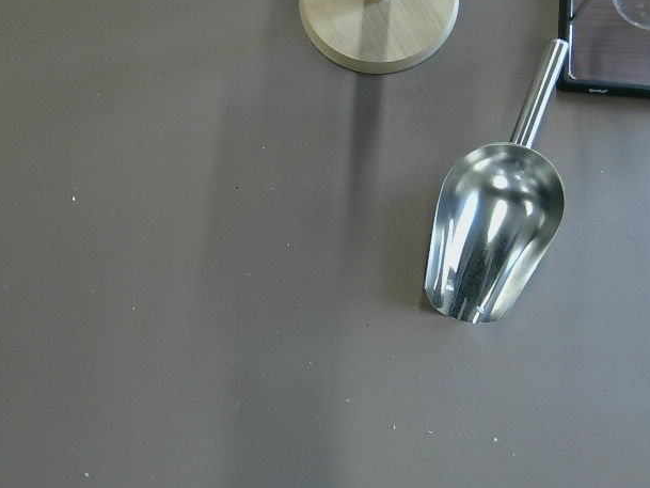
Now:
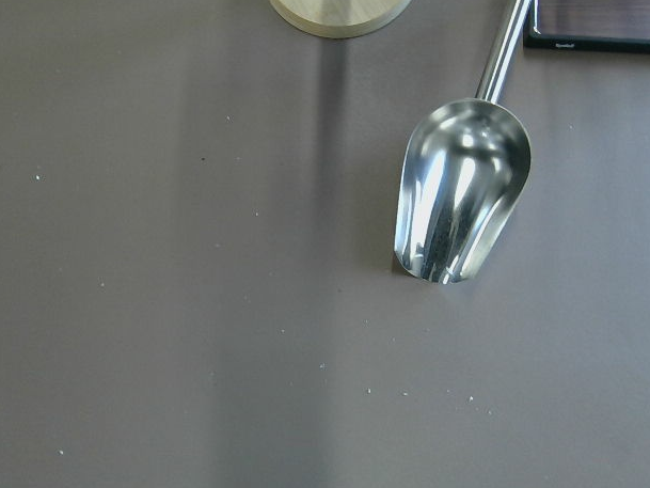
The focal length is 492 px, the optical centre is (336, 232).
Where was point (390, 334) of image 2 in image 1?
[416, 371]
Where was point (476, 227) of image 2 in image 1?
[507, 269]
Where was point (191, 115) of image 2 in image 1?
[227, 144]
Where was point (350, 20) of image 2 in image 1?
[387, 57]
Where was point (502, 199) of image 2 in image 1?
[533, 242]
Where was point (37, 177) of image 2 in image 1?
[73, 198]
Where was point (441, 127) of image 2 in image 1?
[475, 168]
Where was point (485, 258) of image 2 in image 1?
[515, 300]
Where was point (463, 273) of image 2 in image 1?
[493, 314]
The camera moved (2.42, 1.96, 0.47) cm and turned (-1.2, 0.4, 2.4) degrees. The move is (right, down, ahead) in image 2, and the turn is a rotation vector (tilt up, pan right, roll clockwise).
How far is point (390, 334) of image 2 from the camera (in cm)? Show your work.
In image 1: (416, 371)
Lens distortion: small
With the camera's turn undone = (416, 371) rotated by (1.2, -0.4, -2.4) degrees = (418, 356)
Disparity in x = 418 - 390 = 28 px
Pixels from centre = 418 - 336 = 82 px
Depth = (focal length · move right - pixels from centre · move ahead) / disparity = (492 · 2.42 - 82 · 0.47) / 28 = (1190.64 - 38.54) / 28 = 1152.1 / 28 = 41.1 cm
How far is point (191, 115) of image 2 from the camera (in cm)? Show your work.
In image 1: (227, 144)
Lens distortion: small
With the camera's turn undone = (227, 144) rotated by (1.2, -0.4, -2.4) degrees = (219, 138)
Disparity in x = 219 - 191 = 28 px
Pixels from centre = 219 - 336 = -117 px
Depth = (focal length · move right - pixels from centre · move ahead) / disparity = (492 · 2.42 - (-117) · 0.47) / 28 = (1190.64 - (-54.99)) / 28 = 1245.63 / 28 = 44.5 cm
